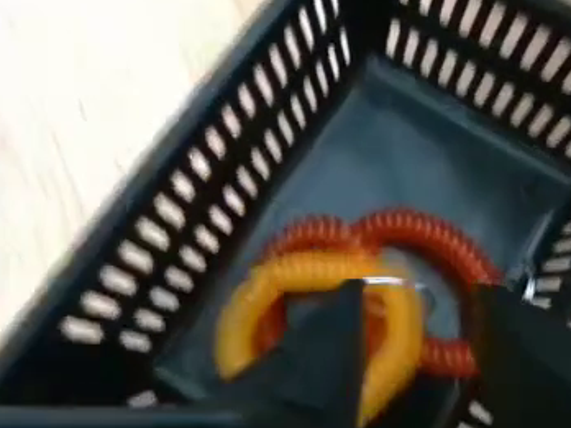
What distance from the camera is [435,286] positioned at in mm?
159

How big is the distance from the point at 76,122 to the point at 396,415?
142mm

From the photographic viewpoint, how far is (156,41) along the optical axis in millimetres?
197

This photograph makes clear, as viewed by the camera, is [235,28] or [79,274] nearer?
[79,274]

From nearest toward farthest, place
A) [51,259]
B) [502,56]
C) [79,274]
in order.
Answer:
[79,274]
[502,56]
[51,259]

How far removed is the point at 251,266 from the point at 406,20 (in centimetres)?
8.9

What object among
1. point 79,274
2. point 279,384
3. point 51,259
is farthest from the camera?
point 51,259

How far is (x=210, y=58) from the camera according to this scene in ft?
0.63

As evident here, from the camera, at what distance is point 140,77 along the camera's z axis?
0.19m

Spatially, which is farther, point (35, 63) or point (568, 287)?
point (35, 63)

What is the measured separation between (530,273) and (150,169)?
0.372 ft

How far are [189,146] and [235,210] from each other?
3.7cm

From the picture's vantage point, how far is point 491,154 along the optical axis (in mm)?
170

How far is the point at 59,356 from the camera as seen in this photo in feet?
0.42

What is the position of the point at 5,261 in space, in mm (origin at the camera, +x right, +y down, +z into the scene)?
(-87, 15, 182)

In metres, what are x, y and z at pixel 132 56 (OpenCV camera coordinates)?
(-0.053, -0.056, 0.196)

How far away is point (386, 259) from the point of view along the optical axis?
0.16m

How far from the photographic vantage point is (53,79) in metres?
0.20

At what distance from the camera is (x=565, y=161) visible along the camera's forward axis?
6.40 inches

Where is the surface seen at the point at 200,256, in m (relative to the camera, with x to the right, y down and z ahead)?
(-0.023, 0.012, 0.159)

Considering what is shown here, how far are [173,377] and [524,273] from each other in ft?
0.36

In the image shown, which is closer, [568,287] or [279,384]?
[279,384]

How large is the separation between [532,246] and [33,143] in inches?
6.61
